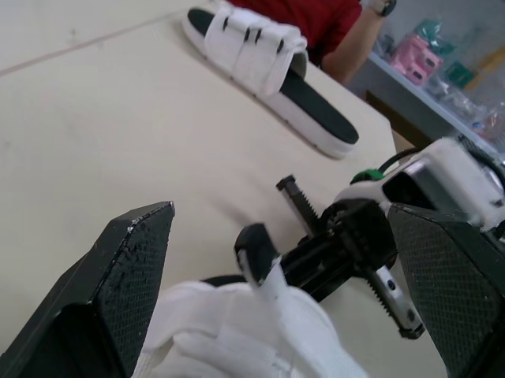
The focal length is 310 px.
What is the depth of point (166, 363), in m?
0.11
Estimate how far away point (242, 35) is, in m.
0.34
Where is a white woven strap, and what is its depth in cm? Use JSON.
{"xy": [253, 47], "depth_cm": 34.1}
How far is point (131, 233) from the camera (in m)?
0.07
